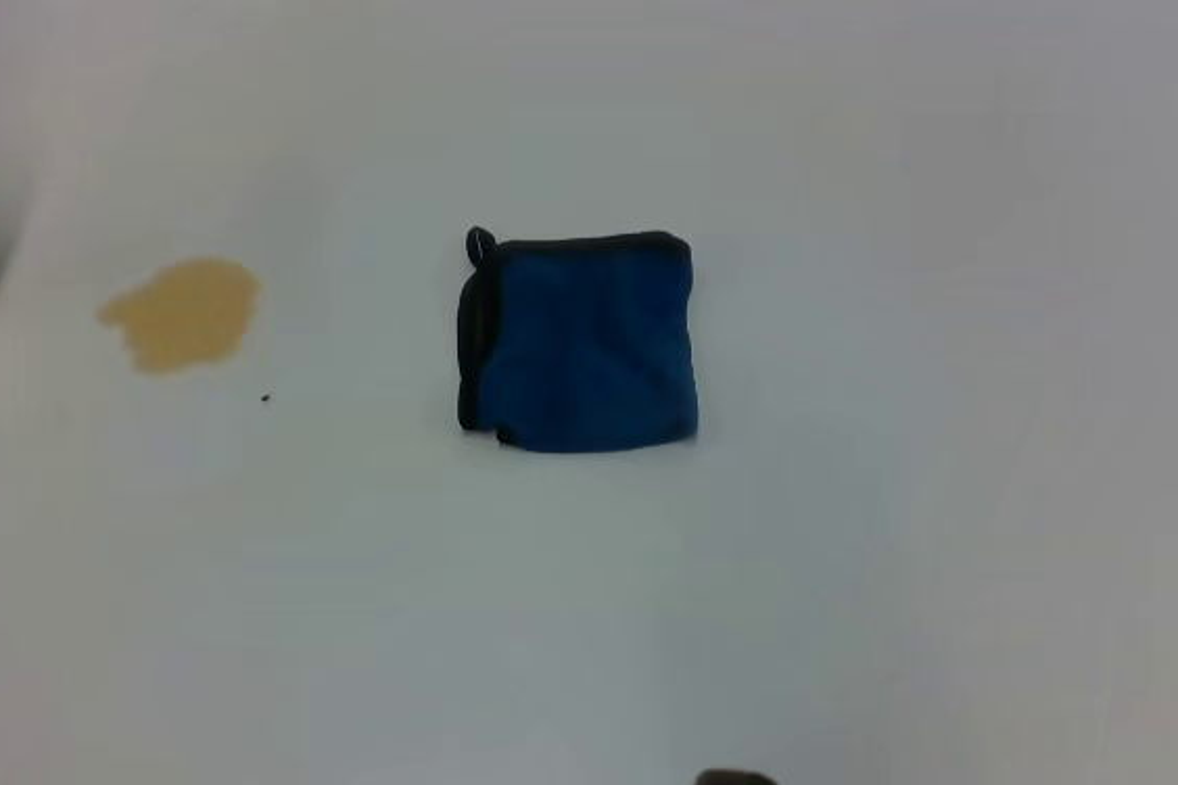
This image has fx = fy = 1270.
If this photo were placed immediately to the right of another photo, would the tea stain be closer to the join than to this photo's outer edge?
yes
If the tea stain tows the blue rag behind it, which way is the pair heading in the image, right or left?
left
